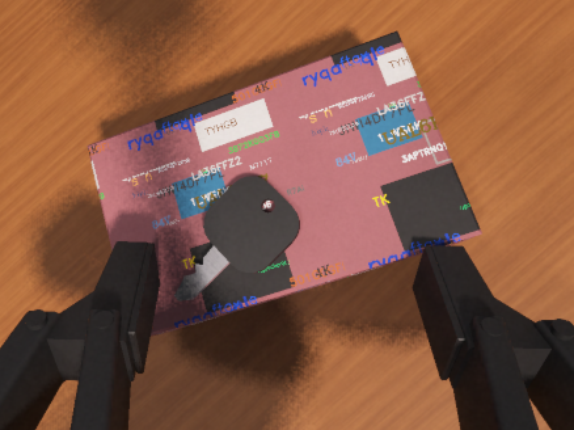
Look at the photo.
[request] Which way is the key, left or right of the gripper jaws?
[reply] Left.
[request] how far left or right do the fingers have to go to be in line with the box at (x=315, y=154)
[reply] 0.8 cm right.
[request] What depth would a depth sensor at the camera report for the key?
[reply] 14.9 cm.
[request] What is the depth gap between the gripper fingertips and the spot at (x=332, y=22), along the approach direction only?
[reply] 9.4 cm.
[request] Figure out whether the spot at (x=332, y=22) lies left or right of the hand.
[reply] Right.
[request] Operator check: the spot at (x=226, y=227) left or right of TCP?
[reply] Left.
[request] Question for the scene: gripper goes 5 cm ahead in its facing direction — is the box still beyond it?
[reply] No.
